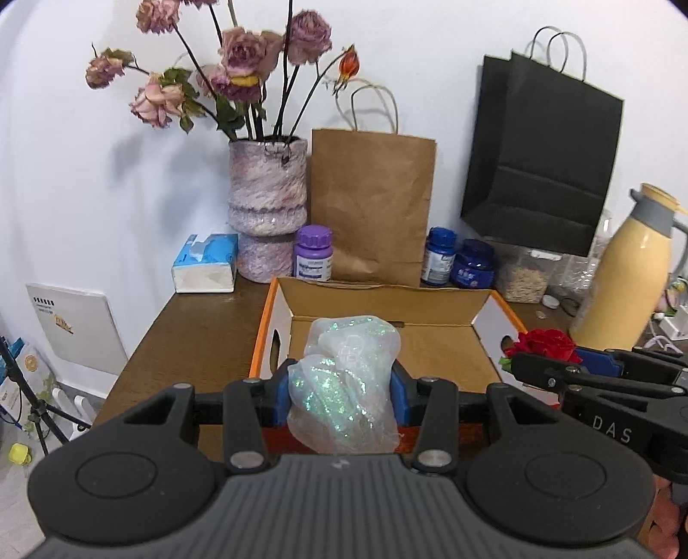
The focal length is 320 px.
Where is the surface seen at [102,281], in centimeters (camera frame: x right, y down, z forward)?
(-63.0, -1.3, 67.2)

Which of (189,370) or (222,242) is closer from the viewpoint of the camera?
(189,370)

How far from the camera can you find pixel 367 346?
12.6cm

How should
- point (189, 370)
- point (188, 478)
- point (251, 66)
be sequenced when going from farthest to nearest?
point (189, 370) → point (251, 66) → point (188, 478)

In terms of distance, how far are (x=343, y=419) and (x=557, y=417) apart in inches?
2.85

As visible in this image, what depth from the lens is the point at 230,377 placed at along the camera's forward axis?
13.89 inches

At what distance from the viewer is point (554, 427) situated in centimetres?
6.1

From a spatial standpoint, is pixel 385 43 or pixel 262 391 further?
pixel 385 43

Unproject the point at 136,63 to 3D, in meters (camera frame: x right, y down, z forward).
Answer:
(-0.399, -0.435, 0.413)

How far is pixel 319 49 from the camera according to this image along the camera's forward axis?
29.8cm

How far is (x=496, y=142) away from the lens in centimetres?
42.6

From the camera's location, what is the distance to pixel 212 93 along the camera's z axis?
379mm

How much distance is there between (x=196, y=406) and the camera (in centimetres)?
9.0

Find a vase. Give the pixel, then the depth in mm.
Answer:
(267, 201), 449 mm

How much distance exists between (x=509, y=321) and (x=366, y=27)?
520mm

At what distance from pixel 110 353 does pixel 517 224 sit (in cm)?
110.9

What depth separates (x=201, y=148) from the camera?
0.52 meters

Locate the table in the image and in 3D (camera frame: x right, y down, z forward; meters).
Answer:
(193, 326), at (-0.212, 0.057, 0.422)

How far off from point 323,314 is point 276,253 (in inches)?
5.37
